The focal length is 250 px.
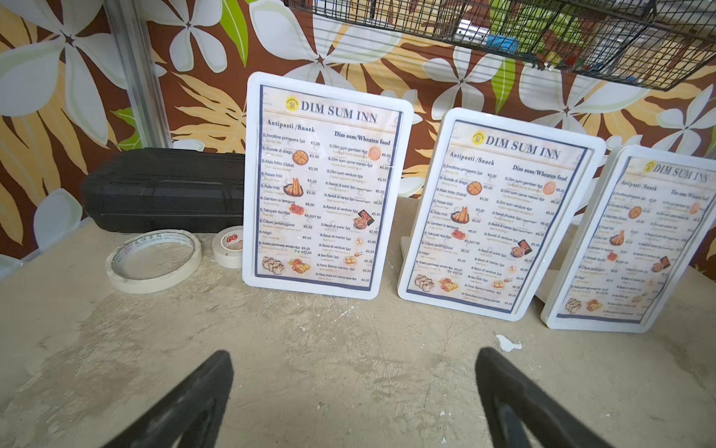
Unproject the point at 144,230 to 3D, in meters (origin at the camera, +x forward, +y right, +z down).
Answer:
(0.336, -0.284, 0.011)

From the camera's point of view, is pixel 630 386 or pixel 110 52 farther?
pixel 110 52

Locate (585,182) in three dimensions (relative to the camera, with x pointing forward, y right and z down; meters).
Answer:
(0.265, 0.243, -0.038)

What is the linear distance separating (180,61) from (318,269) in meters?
0.467

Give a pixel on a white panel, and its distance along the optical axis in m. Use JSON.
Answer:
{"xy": [250, 174], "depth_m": 0.264}

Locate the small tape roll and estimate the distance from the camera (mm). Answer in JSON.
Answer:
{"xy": [228, 249], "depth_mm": 321}

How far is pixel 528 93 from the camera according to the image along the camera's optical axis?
19.57 inches

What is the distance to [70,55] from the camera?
35.5 cm

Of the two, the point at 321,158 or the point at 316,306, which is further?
the point at 316,306

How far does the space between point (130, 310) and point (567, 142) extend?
1.562 feet

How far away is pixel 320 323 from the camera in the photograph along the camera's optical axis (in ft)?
0.927

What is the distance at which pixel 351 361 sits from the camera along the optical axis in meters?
0.256

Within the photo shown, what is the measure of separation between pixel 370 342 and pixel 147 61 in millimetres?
589

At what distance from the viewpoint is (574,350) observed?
31.3cm

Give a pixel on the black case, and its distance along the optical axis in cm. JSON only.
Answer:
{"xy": [163, 189], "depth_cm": 31.9}

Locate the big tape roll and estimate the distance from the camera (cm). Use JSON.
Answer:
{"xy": [155, 260], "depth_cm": 31.1}

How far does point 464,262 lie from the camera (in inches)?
12.11

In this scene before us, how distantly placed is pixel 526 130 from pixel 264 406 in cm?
34.5

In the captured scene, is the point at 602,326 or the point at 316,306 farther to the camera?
the point at 602,326

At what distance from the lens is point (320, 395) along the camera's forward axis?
0.227m

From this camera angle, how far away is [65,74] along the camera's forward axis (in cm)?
35.3
